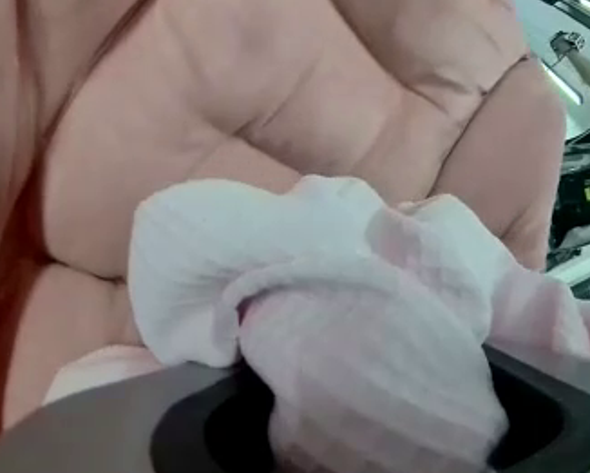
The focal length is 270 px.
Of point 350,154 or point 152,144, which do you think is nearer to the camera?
point 152,144

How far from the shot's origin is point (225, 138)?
0.711 feet

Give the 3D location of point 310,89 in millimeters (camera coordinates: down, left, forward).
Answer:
(-123, -8, 215)

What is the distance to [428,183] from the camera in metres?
0.293

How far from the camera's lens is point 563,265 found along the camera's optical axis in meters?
2.436

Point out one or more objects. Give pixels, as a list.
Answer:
- cloth [348,328]

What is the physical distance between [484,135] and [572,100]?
4.466m

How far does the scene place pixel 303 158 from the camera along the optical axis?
25.3 cm

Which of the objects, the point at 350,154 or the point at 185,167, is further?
the point at 350,154

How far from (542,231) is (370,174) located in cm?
24.6

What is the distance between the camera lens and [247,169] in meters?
0.236

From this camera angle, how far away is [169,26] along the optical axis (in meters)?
0.148

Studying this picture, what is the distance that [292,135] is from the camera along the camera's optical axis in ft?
0.768

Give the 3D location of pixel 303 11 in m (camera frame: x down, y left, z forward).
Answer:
(-0.172, 0.005, 0.176)

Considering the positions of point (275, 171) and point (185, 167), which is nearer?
point (185, 167)

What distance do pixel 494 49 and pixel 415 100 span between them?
0.443 feet

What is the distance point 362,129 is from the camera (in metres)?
0.251

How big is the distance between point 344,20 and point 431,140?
0.534ft
